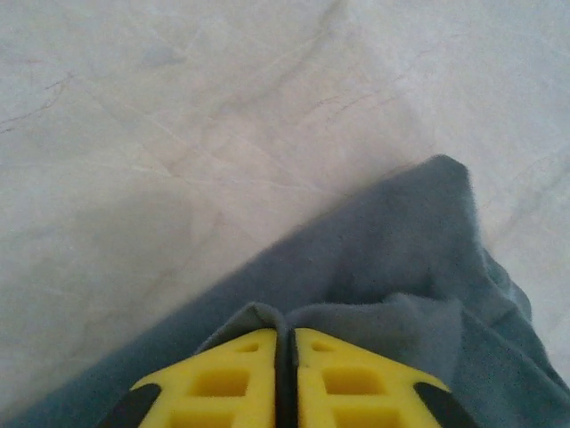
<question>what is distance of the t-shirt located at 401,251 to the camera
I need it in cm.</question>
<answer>approximately 13.0 cm</answer>
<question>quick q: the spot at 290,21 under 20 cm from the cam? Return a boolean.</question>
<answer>true</answer>
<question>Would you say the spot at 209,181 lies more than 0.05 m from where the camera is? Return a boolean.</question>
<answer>true</answer>
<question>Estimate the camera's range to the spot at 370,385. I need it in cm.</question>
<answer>approximately 6.9 cm</answer>
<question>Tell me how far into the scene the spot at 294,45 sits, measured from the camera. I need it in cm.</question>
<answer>approximately 12.6 cm</answer>
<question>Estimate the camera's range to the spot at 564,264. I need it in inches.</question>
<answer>approximately 7.1 in</answer>
